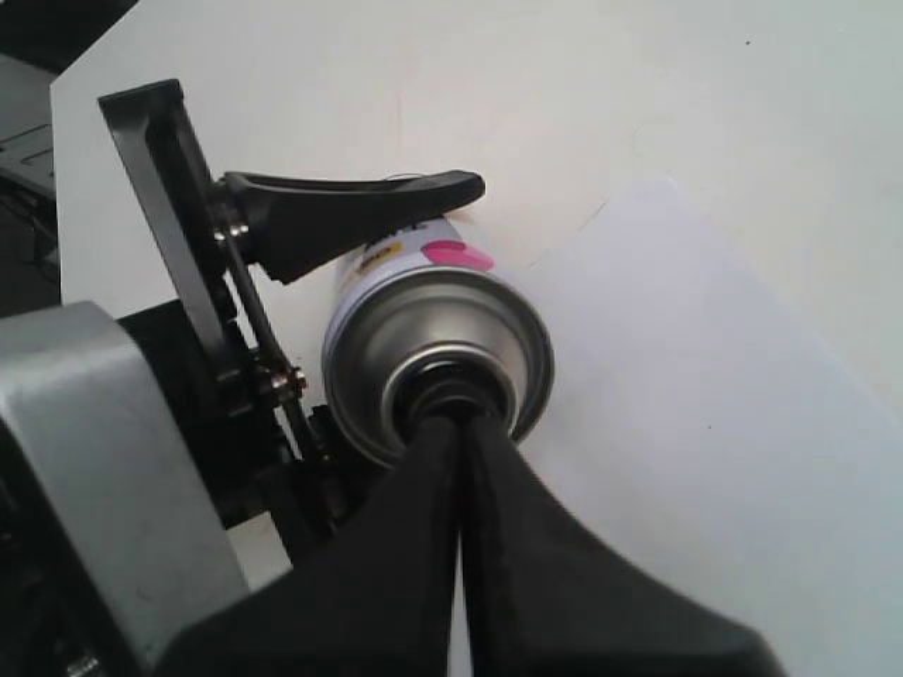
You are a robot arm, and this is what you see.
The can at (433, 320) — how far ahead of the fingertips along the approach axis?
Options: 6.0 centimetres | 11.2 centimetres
6.0 centimetres
